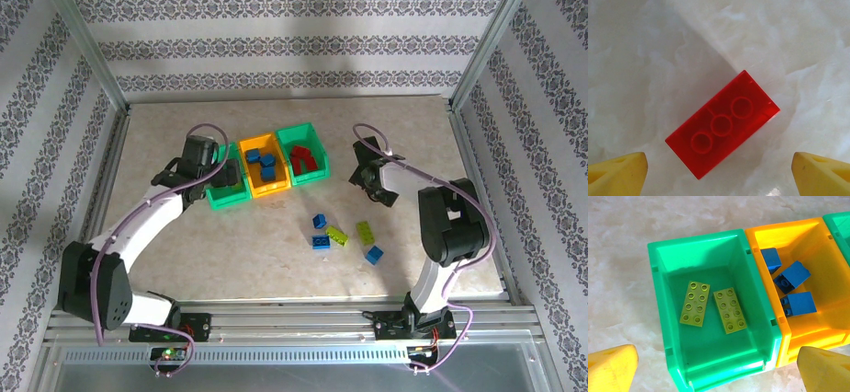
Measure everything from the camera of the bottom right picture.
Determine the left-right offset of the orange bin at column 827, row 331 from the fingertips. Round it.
Right 0.16 m
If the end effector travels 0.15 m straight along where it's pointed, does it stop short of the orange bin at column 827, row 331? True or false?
False
